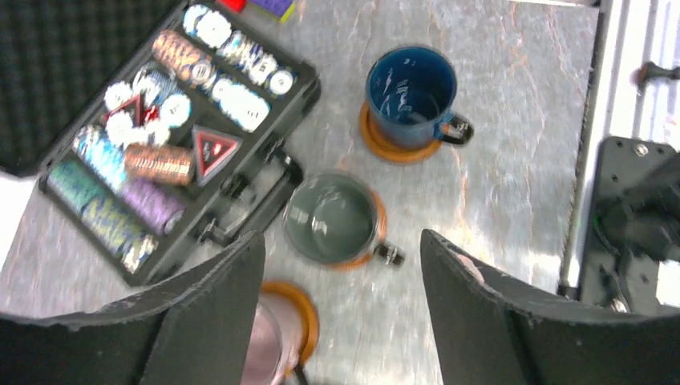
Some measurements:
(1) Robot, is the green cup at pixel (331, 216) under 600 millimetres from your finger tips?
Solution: yes
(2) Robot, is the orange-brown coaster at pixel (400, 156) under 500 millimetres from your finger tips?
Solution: yes
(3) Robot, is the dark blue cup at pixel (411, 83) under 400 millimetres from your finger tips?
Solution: yes
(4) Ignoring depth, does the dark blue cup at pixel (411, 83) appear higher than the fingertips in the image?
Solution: yes
